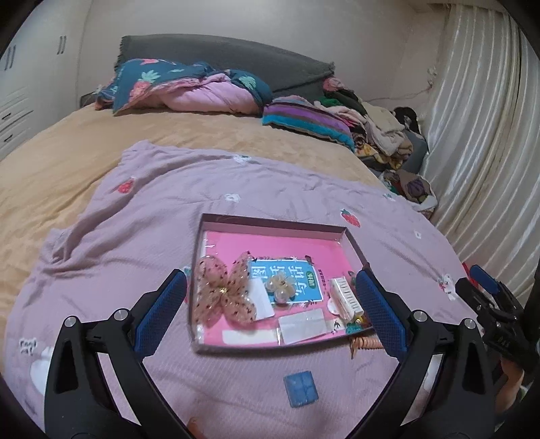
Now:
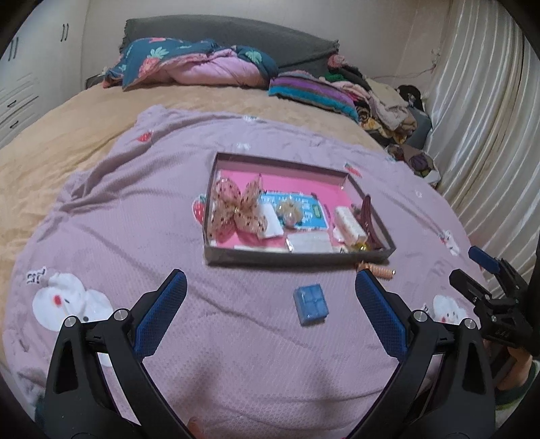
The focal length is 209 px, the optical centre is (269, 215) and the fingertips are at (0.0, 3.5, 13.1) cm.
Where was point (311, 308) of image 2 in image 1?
[301, 396]
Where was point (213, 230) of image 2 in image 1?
[199, 315]
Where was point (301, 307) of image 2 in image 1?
[291, 396]
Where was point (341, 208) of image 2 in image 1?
[336, 280]
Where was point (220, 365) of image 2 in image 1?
out of view
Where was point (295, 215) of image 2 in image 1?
[287, 292]
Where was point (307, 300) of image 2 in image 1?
[297, 388]
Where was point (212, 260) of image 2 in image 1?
[201, 349]
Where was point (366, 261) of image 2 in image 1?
[361, 335]
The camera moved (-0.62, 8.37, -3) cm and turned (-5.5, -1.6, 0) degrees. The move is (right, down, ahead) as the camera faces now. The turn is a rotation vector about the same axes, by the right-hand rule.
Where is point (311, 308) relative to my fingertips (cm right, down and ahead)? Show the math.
Match in image 1: (301, 396)
Lens distortion: too large to triangulate
Estimated depth: about 21.7 cm
Right of the camera: about 4.8 cm
Down from the camera: about 10.7 cm
Offset = (right, down, depth) - fingertips = (4.8, 10.7, 21.7) - (0.0, 3.5, 13.1) = (4.8, 7.2, 8.6) cm
Is that point where the fingertips would close? no
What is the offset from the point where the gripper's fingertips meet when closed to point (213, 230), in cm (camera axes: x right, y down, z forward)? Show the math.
Match in image 1: (199, 315)
Lens distortion: too large to triangulate
Estimated depth: about 27.1 cm
Right of the camera: about -7.6 cm
Down from the camera: about 2.0 cm
Offset = (right, down, depth) - fingertips = (-7.6, 2.0, 27.1) - (0.0, 3.5, 13.1) = (-7.6, -1.5, 14.0) cm
Is that point where the fingertips would close? no
